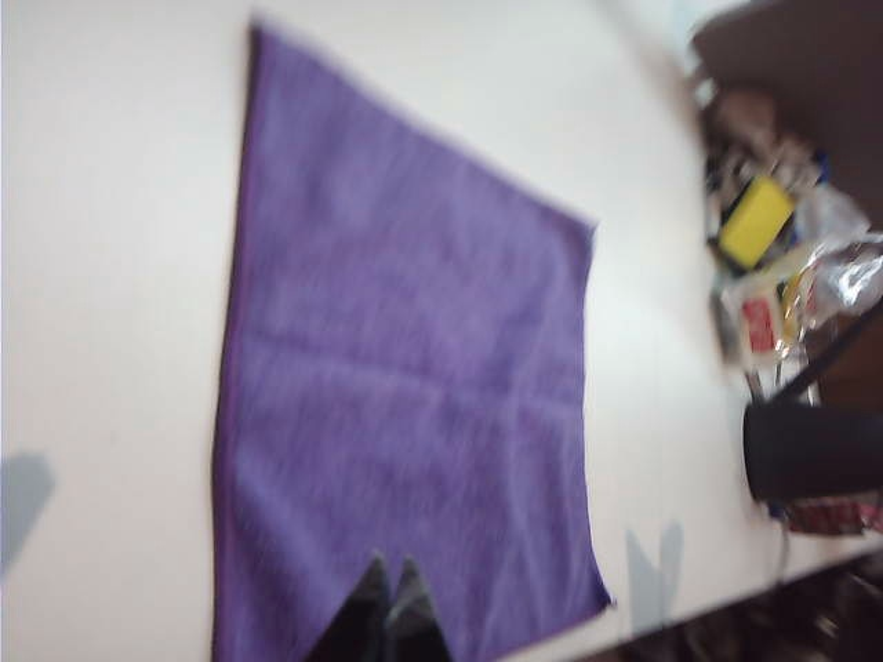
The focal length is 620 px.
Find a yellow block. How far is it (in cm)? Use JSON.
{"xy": [756, 219], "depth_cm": 83.0}
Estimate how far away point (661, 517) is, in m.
0.565
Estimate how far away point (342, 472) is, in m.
0.253
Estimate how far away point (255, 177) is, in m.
0.248
